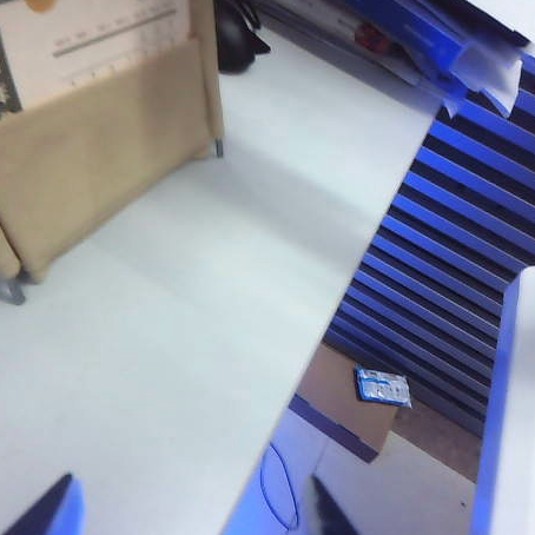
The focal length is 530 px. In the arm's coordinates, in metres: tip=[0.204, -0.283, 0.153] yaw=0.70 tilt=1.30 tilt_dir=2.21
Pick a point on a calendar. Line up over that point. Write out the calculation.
Calendar: pixel (67, 50)
Where the gripper would land: below the picture
Offset right in the picture ≈ -0.073 m
Offset up in the picture ≈ 0.219 m
Picture right, in the arm's axes = (cos(yaw), sin(yaw)) = (cos(0.70), sin(0.70)) = (0.765, 0.644)
Picture up, in the arm's axes = (-sin(yaw), cos(yaw)) = (-0.644, 0.765)
Move = offset right × picture right + offset up × picture up = -0.073 × (0.765, 0.644) + 0.219 × (-0.644, 0.765) = (-0.197, 0.121) m
Target = tip + move = (0.204, -0.283) + (-0.197, 0.121) = (0.007, -0.162) m
Distance to move = √((-0.197)² + 0.121²) = 0.231 m
Already lined up (within 0.02 m)? 0.231 ≥ 0.02, so no
